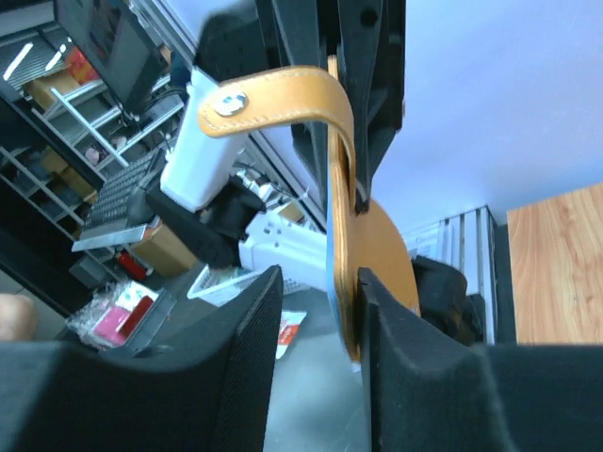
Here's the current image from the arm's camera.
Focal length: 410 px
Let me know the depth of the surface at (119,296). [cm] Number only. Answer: 369.4
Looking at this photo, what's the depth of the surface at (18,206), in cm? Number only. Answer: 417.3
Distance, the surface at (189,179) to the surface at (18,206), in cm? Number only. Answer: 457.5
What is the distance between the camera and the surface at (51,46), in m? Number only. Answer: 4.204
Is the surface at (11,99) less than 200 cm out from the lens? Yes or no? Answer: no
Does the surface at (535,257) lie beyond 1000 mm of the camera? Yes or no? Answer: no
